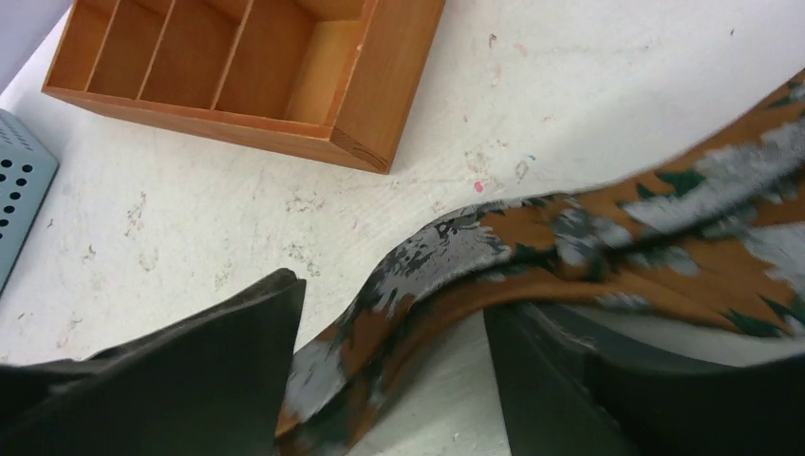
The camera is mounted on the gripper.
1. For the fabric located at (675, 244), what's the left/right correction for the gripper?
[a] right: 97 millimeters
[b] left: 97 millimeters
a
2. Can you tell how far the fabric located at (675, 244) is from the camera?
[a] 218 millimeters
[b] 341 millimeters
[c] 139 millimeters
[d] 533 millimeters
c
